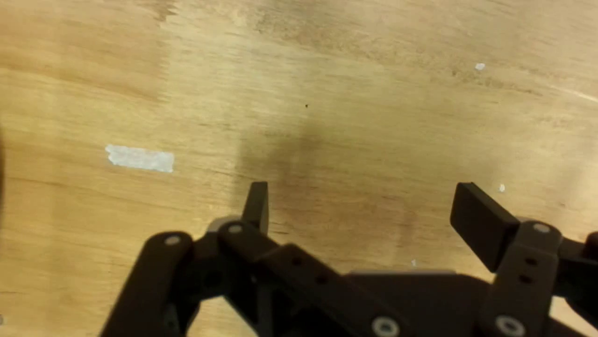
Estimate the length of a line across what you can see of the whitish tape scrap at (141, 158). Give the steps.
Real size ~ 3.9 cm
Edges: (109, 154), (173, 163)
Size in pixels = sqrt((173 - 109)**2 + (163 - 154)**2) = 65 px
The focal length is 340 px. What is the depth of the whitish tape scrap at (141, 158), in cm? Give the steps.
Distance = focal length * real size / size in pixels = 340 * 3.9 / 65 = 20.4 cm
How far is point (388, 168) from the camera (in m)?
0.215
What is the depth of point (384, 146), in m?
0.211
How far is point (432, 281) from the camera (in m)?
0.093
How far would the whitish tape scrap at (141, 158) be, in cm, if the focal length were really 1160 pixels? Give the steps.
Distance = focal length * real size / size in pixels = 1160 * 3.9 / 65 = 69.6 cm
